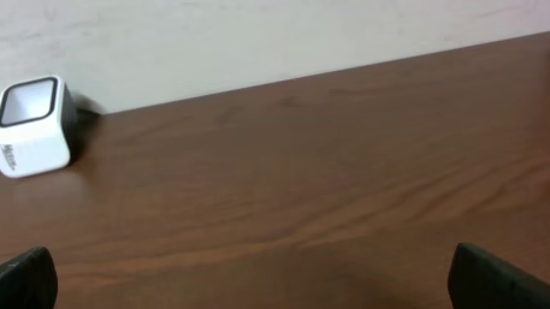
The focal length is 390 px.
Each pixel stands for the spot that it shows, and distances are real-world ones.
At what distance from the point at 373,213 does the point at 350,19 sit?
1.167 feet

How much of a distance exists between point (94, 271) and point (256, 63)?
38.8 cm

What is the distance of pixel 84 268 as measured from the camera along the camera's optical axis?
33.0 cm

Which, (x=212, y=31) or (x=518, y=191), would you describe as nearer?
(x=518, y=191)

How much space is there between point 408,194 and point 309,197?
0.288 ft

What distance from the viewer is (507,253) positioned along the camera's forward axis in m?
0.294

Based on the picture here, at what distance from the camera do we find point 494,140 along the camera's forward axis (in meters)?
0.414

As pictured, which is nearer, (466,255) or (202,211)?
(466,255)

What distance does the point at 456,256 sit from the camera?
9.9 cm

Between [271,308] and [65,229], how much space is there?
233mm

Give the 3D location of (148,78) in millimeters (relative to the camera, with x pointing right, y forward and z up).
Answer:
(-195, 585, 117)

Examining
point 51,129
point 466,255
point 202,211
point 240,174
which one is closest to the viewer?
point 466,255

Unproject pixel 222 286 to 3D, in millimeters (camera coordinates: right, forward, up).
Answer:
(-41, 297, -100)

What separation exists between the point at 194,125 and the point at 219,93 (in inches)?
4.02

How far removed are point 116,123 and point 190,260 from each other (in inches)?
12.92

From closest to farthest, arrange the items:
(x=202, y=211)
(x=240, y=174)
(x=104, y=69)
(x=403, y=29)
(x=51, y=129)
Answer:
1. (x=202, y=211)
2. (x=240, y=174)
3. (x=51, y=129)
4. (x=104, y=69)
5. (x=403, y=29)

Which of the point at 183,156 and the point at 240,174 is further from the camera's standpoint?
the point at 183,156

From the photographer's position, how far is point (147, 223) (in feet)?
1.215

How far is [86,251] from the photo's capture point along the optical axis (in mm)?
347

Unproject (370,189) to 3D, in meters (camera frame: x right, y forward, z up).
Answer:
(0.087, 0.372, -0.032)

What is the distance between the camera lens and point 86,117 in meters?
0.598

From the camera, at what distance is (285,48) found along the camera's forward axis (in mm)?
598

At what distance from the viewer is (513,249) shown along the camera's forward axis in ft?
0.968
